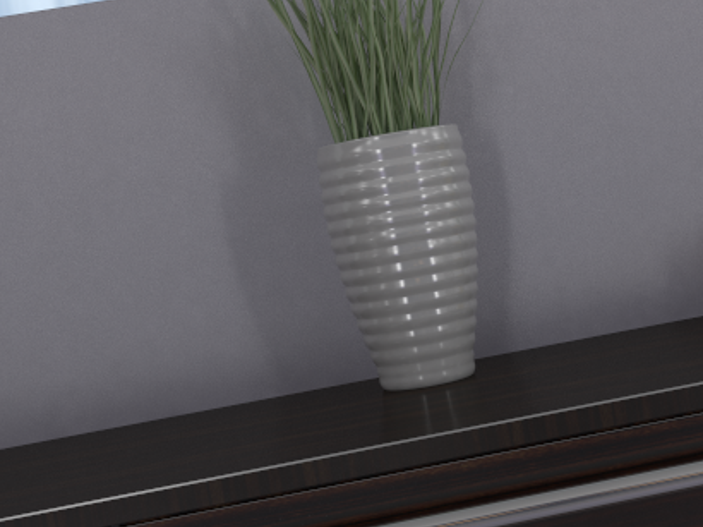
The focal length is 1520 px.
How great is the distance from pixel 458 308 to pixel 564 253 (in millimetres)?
228

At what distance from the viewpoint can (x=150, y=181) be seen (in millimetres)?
1622

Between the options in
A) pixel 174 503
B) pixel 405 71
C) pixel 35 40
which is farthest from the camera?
pixel 35 40

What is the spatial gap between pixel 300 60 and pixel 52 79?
0.28m

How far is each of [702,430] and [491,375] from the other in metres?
0.32

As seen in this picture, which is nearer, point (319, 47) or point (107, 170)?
point (319, 47)

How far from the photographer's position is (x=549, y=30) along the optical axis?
1646 mm

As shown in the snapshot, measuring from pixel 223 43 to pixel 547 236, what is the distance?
407 millimetres

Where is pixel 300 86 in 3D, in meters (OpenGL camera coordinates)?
(-0.05, 0.19, -1.63)

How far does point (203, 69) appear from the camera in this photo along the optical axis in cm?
162

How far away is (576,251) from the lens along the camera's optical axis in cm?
165

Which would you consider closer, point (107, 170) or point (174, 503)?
point (174, 503)

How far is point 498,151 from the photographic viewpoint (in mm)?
1645

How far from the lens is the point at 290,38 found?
1.63 meters

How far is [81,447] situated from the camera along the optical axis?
1.50m

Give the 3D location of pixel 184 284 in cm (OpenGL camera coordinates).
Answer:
(-18, -2, -163)

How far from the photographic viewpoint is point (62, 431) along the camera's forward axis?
1621 millimetres

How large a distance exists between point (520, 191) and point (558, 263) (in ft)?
0.29

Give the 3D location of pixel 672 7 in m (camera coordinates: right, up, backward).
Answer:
(0.36, 0.28, -1.65)

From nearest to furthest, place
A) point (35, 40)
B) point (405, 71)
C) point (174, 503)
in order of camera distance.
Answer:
point (174, 503) < point (405, 71) < point (35, 40)

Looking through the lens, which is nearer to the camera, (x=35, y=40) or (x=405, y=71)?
(x=405, y=71)

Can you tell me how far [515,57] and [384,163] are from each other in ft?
0.93

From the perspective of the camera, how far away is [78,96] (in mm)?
1615
